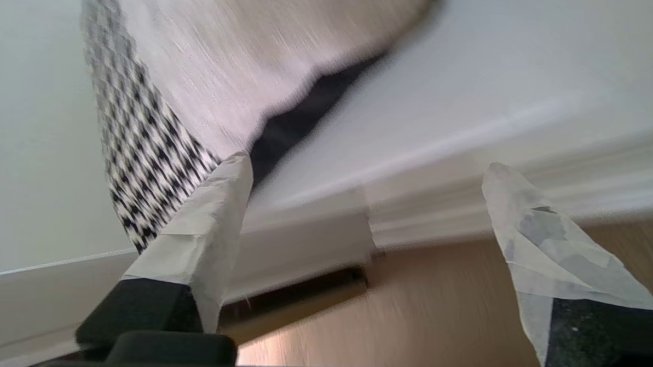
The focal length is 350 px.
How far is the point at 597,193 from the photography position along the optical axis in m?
0.506

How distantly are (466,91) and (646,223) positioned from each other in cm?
55.0

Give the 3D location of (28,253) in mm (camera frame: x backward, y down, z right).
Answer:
(-455, 90, -382)

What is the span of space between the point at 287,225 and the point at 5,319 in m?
0.439

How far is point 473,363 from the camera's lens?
28.24 inches

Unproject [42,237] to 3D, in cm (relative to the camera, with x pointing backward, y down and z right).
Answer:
(-46.8, 7.1, -37.3)

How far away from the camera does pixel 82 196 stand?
1.655ft

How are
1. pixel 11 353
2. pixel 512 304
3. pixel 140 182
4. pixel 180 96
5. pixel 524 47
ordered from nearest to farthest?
pixel 524 47 < pixel 180 96 < pixel 140 182 < pixel 11 353 < pixel 512 304

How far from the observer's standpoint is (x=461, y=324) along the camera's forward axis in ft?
2.405

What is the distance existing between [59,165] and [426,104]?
0.524 meters

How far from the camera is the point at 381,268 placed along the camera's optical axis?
914 millimetres

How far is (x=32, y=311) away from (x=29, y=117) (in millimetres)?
256

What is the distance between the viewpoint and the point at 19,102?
480 millimetres

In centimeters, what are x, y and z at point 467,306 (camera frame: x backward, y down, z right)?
(-72.2, 25.7, 29.4)

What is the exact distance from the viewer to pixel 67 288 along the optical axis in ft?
1.573

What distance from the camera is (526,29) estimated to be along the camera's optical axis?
0.490 feet

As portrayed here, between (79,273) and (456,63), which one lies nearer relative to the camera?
(456,63)

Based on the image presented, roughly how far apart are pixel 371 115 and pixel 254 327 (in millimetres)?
680

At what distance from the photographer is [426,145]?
0.195 meters

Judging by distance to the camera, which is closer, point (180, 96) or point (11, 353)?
point (180, 96)

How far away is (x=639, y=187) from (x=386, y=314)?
1.988 feet

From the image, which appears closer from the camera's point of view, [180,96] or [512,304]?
[180,96]

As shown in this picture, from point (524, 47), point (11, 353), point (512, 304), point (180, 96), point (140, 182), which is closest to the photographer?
point (524, 47)
